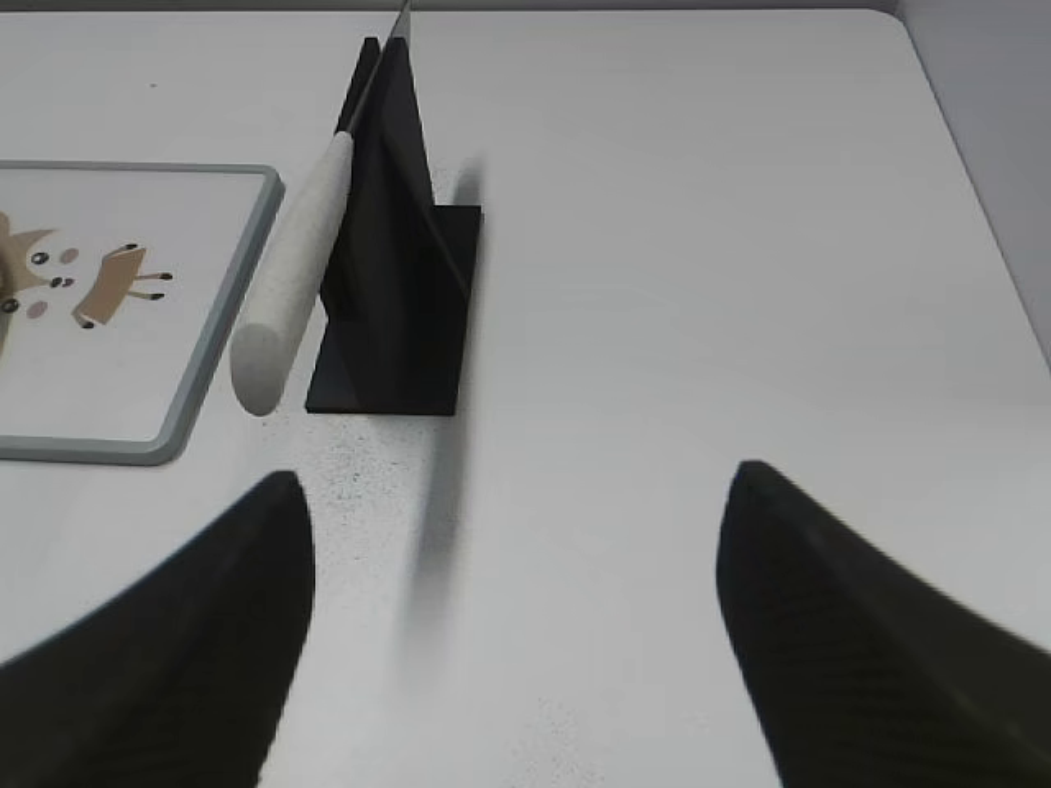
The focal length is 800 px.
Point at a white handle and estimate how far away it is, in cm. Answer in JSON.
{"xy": [283, 294], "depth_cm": 26.6}
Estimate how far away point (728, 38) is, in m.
0.602
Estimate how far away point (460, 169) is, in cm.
52.6
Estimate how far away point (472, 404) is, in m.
0.414
